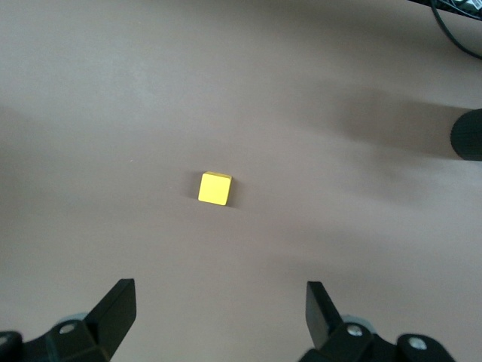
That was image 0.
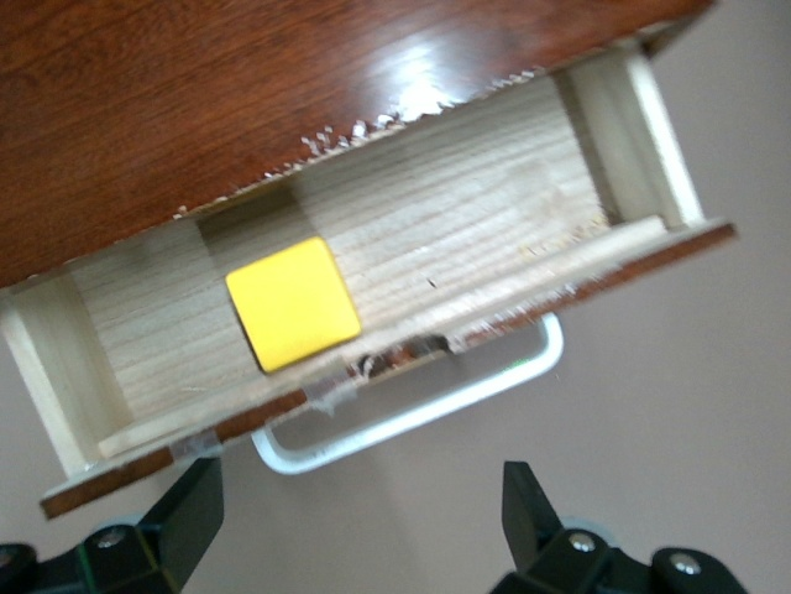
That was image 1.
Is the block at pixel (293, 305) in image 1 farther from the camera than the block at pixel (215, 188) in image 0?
nope

